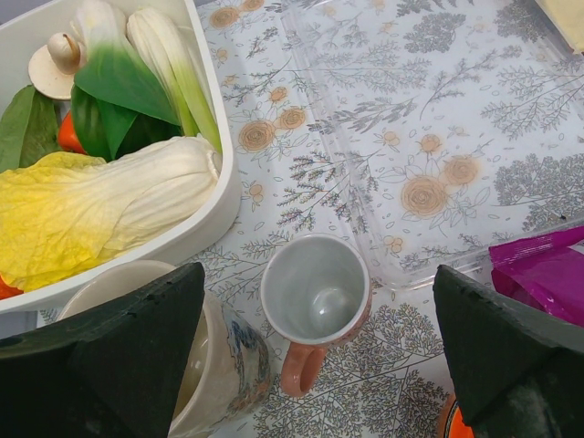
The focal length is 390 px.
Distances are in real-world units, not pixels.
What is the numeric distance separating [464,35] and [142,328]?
435 millimetres

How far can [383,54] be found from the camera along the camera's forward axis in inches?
16.50

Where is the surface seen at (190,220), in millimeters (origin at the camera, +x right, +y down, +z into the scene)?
(-73, 1, 290)

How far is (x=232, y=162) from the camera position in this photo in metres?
0.302

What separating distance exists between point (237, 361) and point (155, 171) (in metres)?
0.158

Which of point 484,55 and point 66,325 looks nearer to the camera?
point 66,325

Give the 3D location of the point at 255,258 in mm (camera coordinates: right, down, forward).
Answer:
(-32, 36, 354)

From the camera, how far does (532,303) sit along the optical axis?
0.771 ft

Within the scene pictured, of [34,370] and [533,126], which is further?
[533,126]

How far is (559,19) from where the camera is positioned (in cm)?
36.0

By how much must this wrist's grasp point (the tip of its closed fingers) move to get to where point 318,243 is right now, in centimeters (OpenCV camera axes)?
(0.9, -0.5, 10.7)

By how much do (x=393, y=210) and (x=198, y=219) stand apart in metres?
0.165

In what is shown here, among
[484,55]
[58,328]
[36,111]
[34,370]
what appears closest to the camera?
[34,370]

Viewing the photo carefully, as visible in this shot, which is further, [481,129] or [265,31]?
[265,31]

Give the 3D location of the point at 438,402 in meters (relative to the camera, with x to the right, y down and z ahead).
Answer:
(0.104, 0.131, 0.269)

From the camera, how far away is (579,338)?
0.244ft

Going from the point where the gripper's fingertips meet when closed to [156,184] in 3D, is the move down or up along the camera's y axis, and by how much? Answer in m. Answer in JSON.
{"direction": "up", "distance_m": 0.046}

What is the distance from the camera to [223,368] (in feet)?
0.646

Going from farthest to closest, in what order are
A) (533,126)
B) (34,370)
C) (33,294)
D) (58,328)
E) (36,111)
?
(36,111) > (533,126) > (33,294) > (58,328) > (34,370)

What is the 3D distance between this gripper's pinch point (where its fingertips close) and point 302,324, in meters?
0.161

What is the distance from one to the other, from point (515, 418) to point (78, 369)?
3.59 inches

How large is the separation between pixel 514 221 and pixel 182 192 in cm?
26.4

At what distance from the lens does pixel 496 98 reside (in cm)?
36.0

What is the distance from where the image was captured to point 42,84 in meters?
0.464

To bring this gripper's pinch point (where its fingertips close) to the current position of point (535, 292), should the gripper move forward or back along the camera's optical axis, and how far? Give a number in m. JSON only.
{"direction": "forward", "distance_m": 0.080}

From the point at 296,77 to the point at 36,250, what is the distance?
0.972ft

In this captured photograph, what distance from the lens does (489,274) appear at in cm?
29.6
